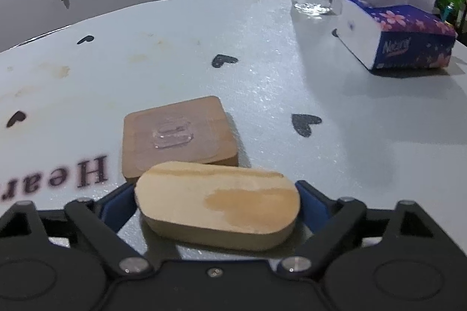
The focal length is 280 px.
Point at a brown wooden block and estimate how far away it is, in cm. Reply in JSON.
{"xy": [189, 131], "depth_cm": 18.4}
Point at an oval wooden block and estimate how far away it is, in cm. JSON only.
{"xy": [226, 207], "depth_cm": 12.9}
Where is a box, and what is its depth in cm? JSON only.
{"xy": [402, 35], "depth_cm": 21.2}
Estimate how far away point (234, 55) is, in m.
0.285
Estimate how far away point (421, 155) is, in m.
0.165
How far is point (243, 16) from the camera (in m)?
0.366
